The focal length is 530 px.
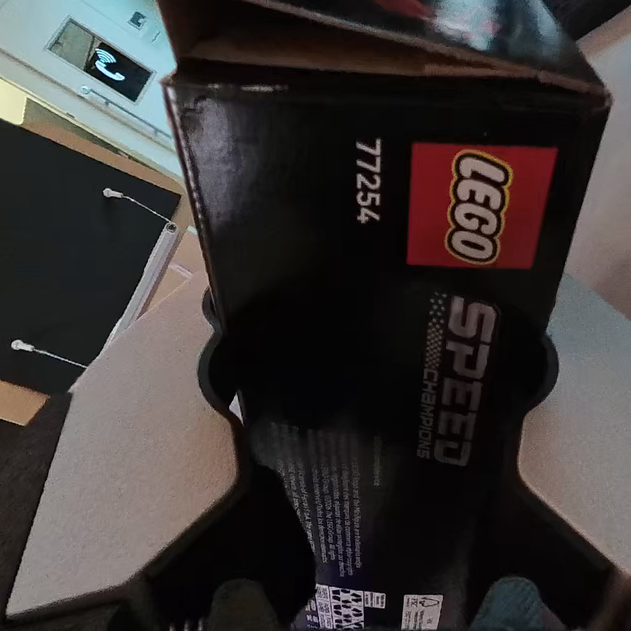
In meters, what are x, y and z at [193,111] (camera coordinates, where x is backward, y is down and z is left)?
(-0.073, -0.027, 0.016)

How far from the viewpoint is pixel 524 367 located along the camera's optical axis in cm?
9.2

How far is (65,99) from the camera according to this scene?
493.7 centimetres

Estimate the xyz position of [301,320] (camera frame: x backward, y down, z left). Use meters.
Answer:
(-0.093, 0.001, 0.002)

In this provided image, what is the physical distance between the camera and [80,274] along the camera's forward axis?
653 mm

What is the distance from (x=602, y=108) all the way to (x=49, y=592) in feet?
0.29

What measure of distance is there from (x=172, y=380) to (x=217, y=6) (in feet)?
0.19

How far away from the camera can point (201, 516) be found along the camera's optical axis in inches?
2.81

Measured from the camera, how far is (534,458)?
7.3 centimetres

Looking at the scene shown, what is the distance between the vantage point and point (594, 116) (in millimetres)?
63

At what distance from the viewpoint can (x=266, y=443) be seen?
0.12 m

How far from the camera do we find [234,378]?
0.353ft

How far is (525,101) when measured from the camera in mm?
64

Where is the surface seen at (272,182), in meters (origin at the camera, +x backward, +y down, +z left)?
(-0.077, -0.019, 0.006)
